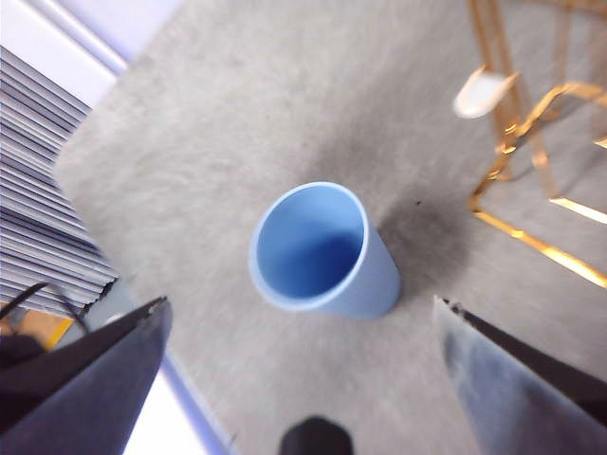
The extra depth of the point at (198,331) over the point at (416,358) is 0.318 meters.
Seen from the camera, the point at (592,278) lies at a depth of 0.278 meters.
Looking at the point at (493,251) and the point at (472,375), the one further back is the point at (493,251).
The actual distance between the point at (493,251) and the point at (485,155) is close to 0.082 meters.
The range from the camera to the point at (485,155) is 0.345 meters.
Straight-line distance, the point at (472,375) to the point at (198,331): 0.356 meters.
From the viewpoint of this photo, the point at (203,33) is 0.615 meters away.
